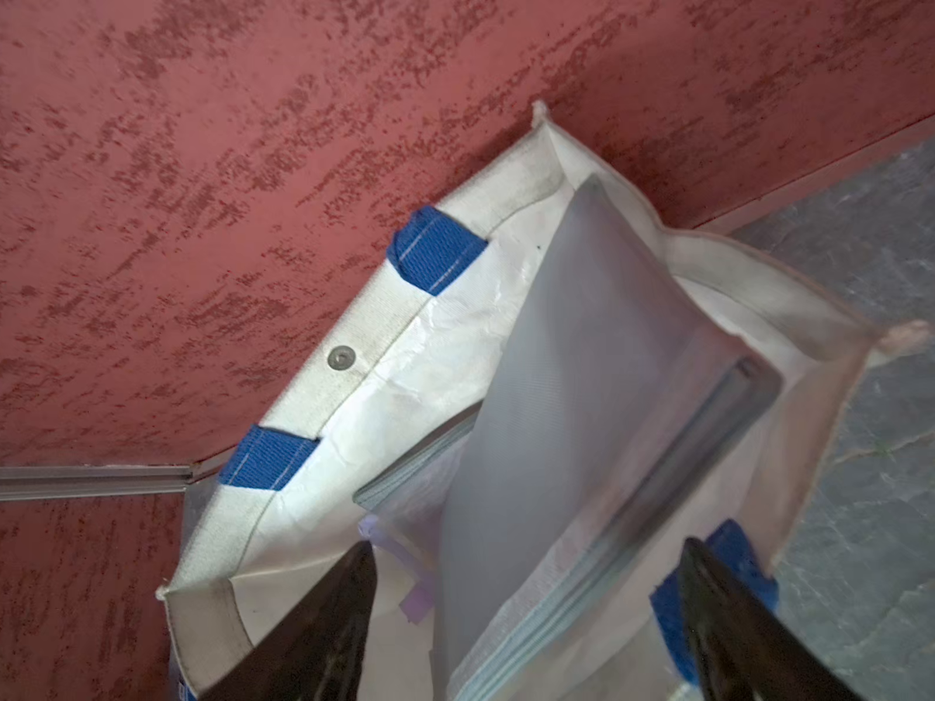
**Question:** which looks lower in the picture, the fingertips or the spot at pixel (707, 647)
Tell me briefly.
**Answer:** In the picture, the spot at pixel (707, 647) appears lower than the fingertips.

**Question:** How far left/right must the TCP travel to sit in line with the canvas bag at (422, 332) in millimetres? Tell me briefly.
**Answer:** Something like 55 millimeters to the left.

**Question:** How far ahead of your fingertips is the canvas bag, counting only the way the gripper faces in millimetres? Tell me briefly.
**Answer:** 134 millimeters forward.

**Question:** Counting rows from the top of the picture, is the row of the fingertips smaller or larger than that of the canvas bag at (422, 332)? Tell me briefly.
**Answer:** The row number is larger for the fingertips.

